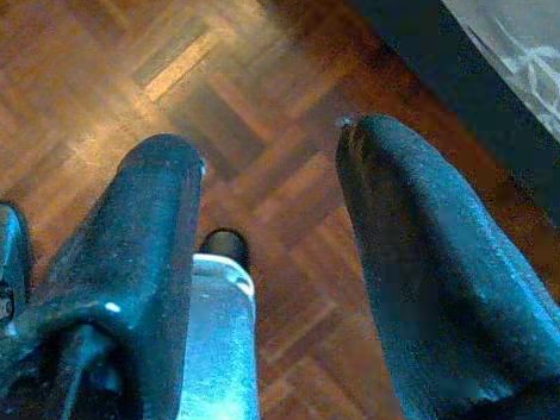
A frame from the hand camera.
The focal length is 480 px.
What distance is the surface at (221, 10) from the camera at? Use cm. Just the number. -> 64.3
What distance is the surface at (192, 4) from the camera at? Use cm. Just the number. -> 64.0
What distance is the surface at (442, 129) from the camera at? Use cm. Just the number. -> 65.8
What distance is the surface at (232, 143) from the camera at? Use cm. Just the number. -> 66.1
What distance is the surface at (291, 290) from the camera at? Use cm. Just the number. -> 68.2
What distance is the surface at (269, 87) from the camera at? Use cm. Just the number. -> 65.5
